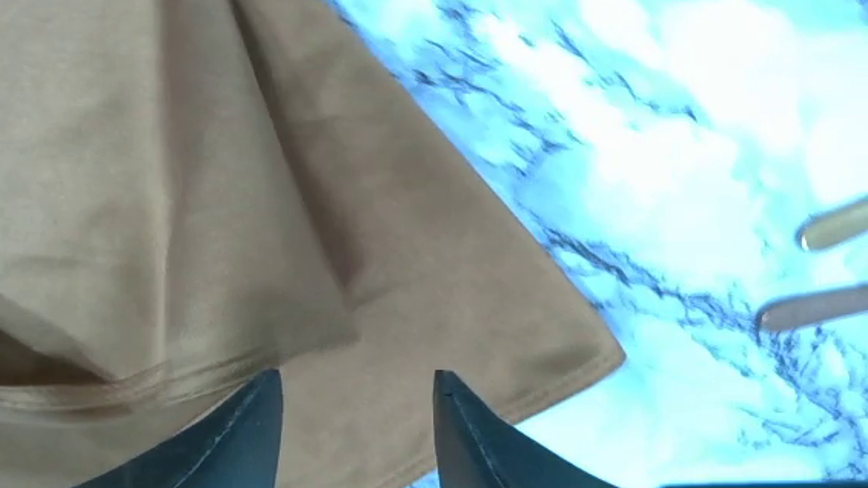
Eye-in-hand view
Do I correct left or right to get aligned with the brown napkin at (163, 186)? left
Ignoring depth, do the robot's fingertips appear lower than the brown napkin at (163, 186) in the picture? yes
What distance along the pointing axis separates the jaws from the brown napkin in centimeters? 6.6
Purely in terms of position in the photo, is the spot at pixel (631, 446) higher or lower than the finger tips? lower
